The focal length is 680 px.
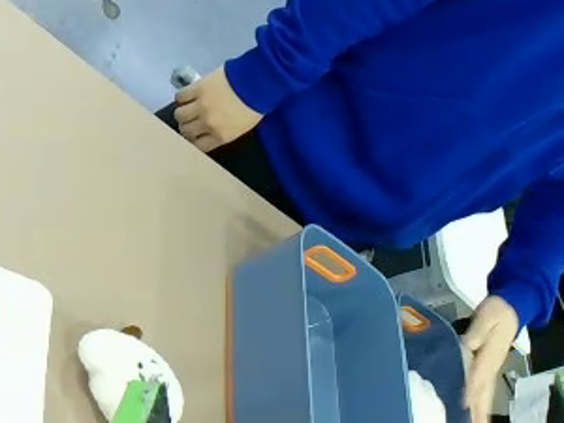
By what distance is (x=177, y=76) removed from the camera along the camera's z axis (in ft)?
7.06

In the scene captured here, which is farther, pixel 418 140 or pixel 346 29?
pixel 418 140

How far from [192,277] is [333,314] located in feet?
0.75

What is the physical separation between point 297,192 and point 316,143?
0.265 feet

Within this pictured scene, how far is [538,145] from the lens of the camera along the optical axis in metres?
0.72

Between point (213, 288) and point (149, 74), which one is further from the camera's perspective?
point (149, 74)

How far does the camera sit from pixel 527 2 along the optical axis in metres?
0.61

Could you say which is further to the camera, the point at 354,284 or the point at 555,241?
the point at 555,241

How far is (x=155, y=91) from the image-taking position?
2.03 m

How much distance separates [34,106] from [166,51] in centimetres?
167.3

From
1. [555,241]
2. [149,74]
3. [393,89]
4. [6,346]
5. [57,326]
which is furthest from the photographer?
[149,74]

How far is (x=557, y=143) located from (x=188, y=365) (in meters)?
0.47

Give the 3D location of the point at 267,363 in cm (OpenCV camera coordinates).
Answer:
(-1.4, 13.3, 58.9)

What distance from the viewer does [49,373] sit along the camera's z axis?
45.5cm

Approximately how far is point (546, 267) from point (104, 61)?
4.681ft

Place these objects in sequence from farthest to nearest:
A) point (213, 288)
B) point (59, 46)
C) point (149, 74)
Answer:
point (149, 74), point (213, 288), point (59, 46)

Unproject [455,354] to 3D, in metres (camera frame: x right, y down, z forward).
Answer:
(0.234, 0.195, 0.892)

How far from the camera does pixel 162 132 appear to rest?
659mm

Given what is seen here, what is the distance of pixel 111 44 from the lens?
6.299 ft

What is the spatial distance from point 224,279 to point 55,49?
271 millimetres

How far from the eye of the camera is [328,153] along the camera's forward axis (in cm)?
79.5

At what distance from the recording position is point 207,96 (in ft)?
2.42

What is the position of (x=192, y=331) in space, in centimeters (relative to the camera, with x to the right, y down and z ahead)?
(-8.1, 10.7, 60.2)
